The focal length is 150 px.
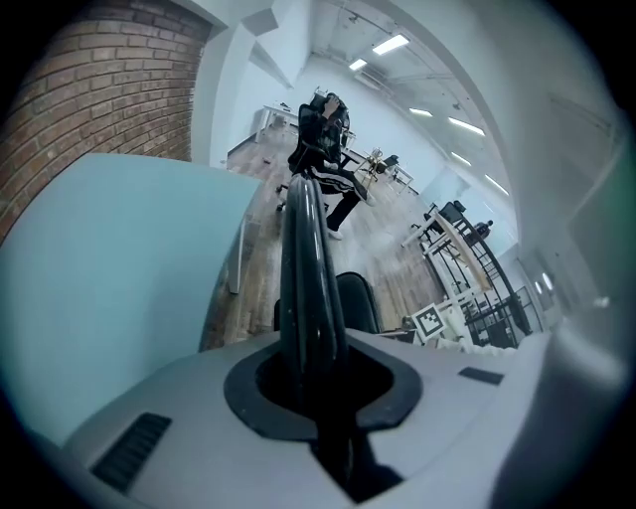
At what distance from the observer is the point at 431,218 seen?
1.824 meters

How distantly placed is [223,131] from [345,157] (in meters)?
1.262

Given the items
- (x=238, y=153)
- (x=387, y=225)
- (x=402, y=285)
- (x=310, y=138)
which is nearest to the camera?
(x=310, y=138)

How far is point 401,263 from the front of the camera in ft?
6.515

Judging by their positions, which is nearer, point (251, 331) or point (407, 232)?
point (251, 331)

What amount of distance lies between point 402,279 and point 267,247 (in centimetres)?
166.6

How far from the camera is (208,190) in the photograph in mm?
301

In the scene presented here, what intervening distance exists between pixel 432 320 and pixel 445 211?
3.772 m

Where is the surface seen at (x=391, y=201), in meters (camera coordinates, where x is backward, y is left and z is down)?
(-3.660, -1.957, -1.408)

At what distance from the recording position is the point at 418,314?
0.298 metres

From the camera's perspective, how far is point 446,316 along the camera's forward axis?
1.092 meters

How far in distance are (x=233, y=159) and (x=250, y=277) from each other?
193.8 centimetres

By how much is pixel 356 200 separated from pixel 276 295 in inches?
44.48

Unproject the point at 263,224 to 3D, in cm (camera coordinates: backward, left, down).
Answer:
(-133.9, 50.5, -27.7)

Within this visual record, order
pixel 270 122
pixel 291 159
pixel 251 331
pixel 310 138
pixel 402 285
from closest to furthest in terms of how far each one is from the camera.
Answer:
1. pixel 251 331
2. pixel 310 138
3. pixel 291 159
4. pixel 402 285
5. pixel 270 122

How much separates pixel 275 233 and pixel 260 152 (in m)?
2.036

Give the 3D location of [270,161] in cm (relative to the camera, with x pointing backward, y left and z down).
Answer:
(-221.7, 78.9, -154.8)

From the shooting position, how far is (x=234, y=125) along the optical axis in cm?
156.3

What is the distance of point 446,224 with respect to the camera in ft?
5.559

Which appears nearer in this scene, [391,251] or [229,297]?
[229,297]

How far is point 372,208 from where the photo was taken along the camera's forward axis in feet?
9.033

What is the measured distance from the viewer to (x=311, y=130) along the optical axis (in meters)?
1.023

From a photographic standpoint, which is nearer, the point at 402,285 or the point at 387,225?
the point at 402,285
